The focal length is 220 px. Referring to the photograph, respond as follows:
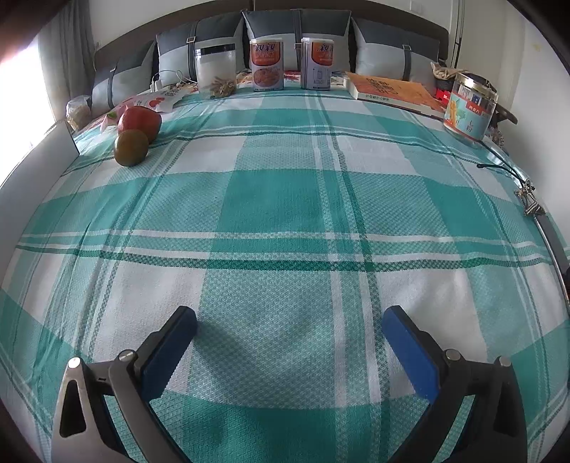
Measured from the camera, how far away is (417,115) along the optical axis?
12.37 inches

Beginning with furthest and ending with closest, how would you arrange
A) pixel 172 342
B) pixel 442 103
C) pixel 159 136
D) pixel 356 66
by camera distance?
1. pixel 356 66
2. pixel 442 103
3. pixel 159 136
4. pixel 172 342

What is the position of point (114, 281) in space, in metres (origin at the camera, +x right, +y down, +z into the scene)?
(-0.125, 0.027, 0.118)

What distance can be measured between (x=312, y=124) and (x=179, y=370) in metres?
0.282

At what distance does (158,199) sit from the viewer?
0.166m

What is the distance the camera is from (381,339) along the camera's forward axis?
100mm

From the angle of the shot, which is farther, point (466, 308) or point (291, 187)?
point (291, 187)

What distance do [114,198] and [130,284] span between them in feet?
0.400

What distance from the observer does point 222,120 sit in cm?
26.5

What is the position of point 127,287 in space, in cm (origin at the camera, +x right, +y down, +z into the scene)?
(-10.9, 2.9, 11.6)

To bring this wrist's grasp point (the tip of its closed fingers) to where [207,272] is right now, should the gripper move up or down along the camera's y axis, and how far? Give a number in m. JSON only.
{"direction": "up", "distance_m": 0.019}

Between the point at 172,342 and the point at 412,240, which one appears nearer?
the point at 172,342

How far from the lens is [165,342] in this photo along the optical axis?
0.239 feet

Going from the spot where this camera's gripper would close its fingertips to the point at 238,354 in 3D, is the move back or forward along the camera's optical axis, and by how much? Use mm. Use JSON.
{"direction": "back", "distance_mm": 32}

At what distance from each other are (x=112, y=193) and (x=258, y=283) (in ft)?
0.660

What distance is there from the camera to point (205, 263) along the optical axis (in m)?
0.129

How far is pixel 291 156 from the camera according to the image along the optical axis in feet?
0.651

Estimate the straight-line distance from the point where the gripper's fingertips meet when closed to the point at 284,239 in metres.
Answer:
0.041

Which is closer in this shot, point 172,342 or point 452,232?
point 172,342

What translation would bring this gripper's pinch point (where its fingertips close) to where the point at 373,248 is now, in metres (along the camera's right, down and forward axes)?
(0.055, -0.034, 0.006)

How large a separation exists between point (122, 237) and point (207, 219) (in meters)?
0.079

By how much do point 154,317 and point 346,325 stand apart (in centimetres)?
10.9

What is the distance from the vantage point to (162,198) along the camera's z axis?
0.546ft

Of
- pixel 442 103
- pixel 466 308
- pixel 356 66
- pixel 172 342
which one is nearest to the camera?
pixel 172 342

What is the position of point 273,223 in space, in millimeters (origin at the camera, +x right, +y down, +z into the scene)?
(-10, -14, 149)

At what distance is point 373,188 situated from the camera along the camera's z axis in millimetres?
171

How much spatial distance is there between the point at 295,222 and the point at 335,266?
4.3 cm
